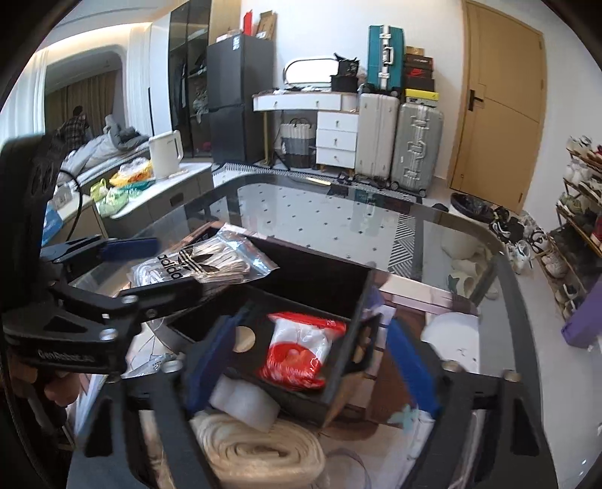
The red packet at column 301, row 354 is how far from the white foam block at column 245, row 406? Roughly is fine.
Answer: distance from the white foam block at column 245, row 406 to the red packet at column 301, row 354 is roughly 3 inches
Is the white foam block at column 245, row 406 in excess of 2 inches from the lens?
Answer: Yep
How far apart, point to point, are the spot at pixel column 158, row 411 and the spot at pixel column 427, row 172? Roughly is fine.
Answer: The spot at pixel column 427, row 172 lies at a distance from the spot at pixel column 158, row 411 of about 75 inches.
